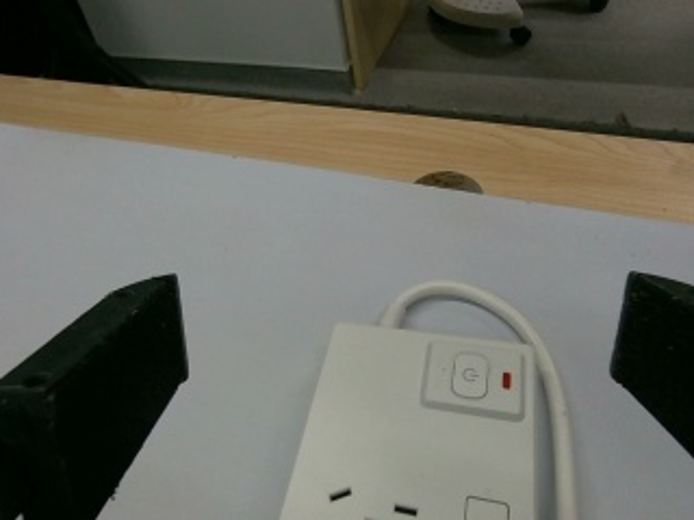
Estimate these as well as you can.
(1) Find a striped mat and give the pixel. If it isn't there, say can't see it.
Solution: can't see it
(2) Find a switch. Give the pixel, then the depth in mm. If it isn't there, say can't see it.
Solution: column 473, row 380, 182 millimeters
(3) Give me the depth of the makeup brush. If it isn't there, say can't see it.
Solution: can't see it
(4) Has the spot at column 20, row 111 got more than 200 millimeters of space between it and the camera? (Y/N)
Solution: Y
